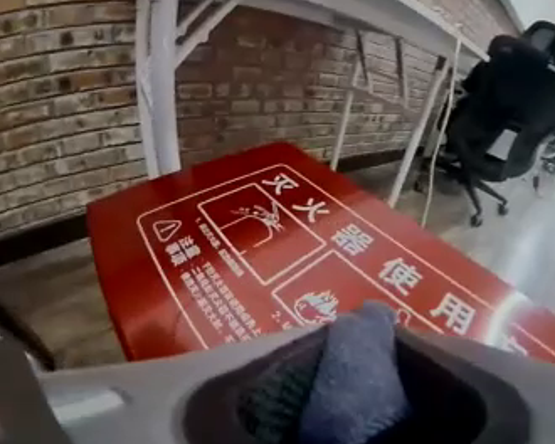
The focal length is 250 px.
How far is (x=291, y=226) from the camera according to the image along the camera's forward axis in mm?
168

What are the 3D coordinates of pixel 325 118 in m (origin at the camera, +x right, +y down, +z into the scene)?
(0.204, -0.482, 1.114)

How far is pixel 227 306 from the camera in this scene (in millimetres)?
127

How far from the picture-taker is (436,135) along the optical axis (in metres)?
1.61

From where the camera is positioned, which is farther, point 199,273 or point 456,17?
point 456,17

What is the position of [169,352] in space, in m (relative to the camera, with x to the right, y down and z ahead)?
(-0.051, 0.057, 0.112)

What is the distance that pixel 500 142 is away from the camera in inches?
31.61

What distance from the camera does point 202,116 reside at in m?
0.86

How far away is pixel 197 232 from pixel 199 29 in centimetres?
37.7

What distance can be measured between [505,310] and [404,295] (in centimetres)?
6.7

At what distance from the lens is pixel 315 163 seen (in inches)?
9.02

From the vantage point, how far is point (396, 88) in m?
1.20

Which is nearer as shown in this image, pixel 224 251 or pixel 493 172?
pixel 224 251

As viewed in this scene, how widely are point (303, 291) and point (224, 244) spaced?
5.6 centimetres

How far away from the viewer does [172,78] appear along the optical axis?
1.047 ft

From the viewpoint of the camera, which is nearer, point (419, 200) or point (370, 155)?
point (419, 200)

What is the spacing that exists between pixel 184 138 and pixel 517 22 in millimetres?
2847
